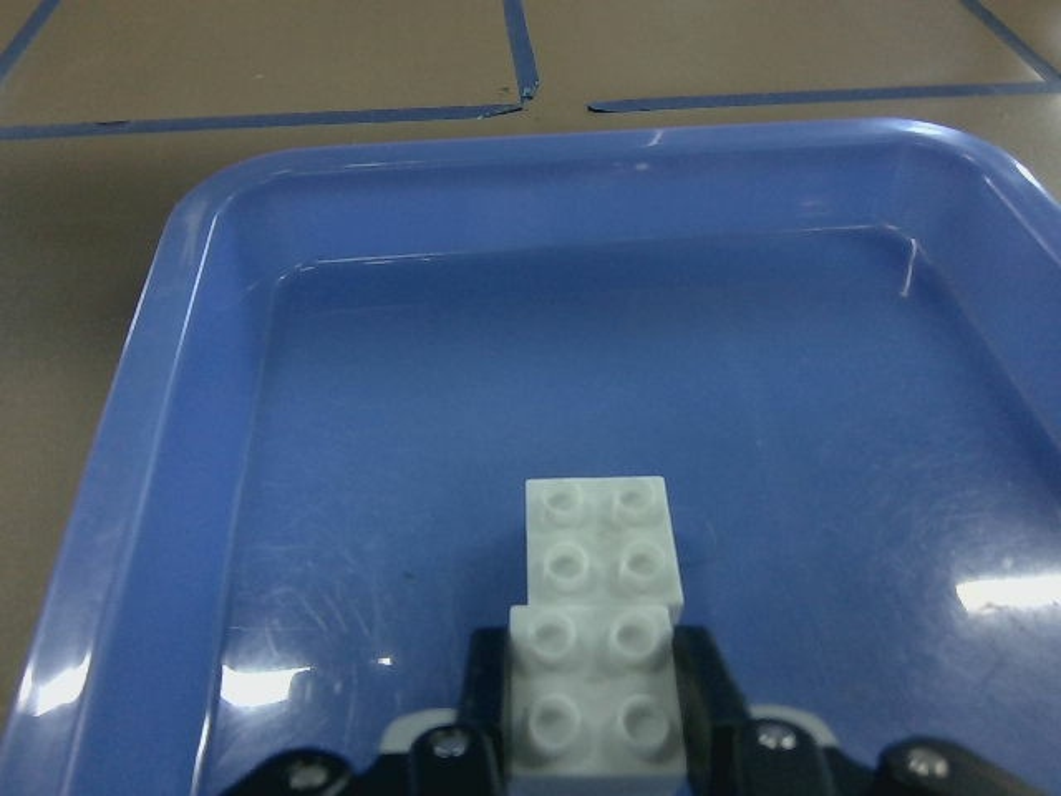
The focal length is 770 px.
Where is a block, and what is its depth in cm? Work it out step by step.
Location: (599, 531)
Endpoints: (528, 550), (673, 550)
Size in pixels = 673 - 528 = 145 px
Actual size ≈ 3.1 cm
Distance from the camera = focal length · actual size / size in pixels = 770 · 3.1 / 145 = 16.5 cm
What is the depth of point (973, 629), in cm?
17.4
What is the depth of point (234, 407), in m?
0.212
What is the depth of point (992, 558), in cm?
18.6
